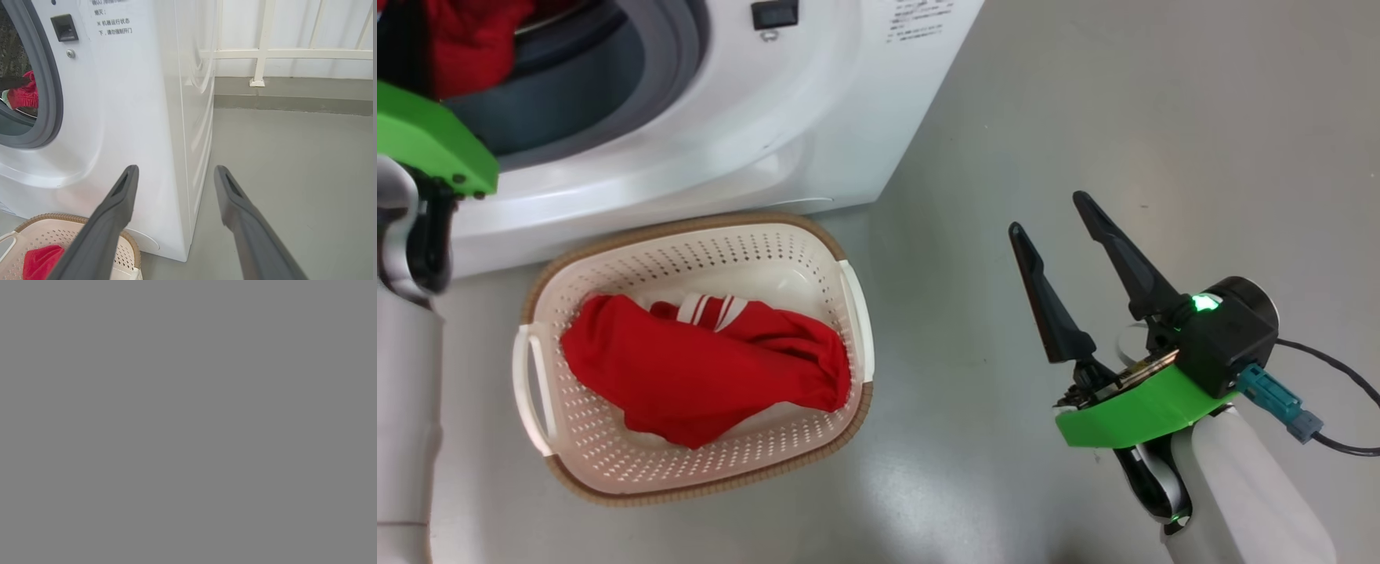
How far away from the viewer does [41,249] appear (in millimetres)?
385

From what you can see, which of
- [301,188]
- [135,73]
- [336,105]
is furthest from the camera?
[336,105]

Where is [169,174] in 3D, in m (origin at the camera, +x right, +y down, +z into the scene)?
(-0.022, 0.044, 0.236)

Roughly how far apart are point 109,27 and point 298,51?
108.4cm

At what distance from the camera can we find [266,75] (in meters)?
1.187

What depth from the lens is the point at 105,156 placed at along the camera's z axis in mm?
242

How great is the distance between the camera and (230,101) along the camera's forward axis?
1.036 m

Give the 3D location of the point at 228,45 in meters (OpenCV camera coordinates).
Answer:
(0.221, -0.510, 1.083)

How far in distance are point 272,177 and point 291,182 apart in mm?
58

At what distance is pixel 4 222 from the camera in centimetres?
52.1

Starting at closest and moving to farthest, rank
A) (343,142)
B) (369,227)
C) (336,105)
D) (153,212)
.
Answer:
(153,212), (369,227), (343,142), (336,105)

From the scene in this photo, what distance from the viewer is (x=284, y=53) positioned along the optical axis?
3.293 ft

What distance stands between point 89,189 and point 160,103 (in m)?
0.221

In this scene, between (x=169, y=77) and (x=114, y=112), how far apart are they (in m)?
0.068

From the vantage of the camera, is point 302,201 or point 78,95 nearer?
point 78,95

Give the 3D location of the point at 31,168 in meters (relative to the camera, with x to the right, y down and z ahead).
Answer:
(-0.304, 0.054, 0.340)

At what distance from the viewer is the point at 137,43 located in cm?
15.2

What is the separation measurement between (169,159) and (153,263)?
34.2 centimetres

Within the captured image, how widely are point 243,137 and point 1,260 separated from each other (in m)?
0.844

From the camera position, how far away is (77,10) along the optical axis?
0.538 ft

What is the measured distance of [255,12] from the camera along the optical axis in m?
0.977

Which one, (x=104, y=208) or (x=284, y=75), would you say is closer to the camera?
(x=104, y=208)

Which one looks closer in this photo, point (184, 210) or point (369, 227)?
point (184, 210)
